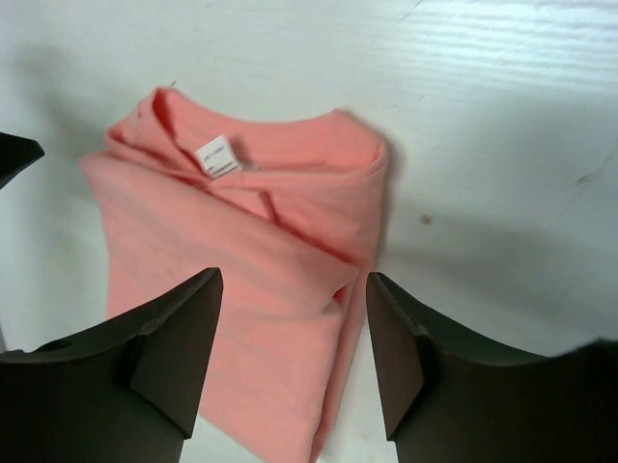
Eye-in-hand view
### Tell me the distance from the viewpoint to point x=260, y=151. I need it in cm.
About 25.0 cm from the camera.

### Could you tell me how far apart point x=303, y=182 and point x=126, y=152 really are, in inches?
It comes to 6.6 in.

